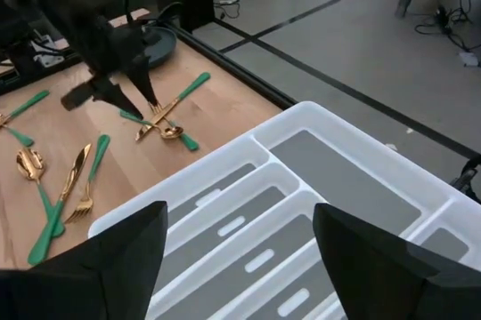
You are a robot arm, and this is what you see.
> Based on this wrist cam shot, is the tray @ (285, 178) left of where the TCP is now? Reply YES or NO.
NO
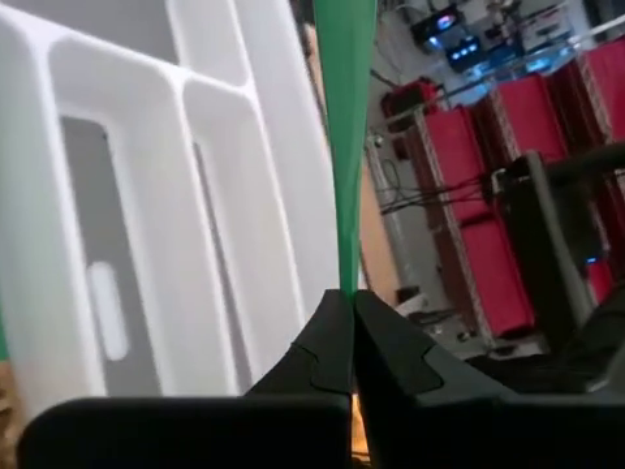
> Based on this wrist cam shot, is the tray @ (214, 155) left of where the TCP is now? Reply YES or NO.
YES
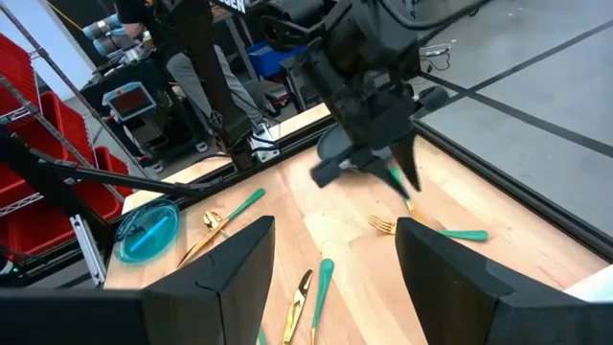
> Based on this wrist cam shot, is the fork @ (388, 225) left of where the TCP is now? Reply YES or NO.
NO
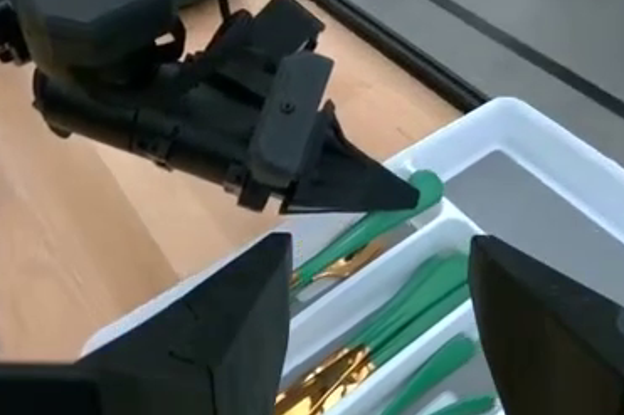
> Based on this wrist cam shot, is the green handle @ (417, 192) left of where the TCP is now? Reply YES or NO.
NO
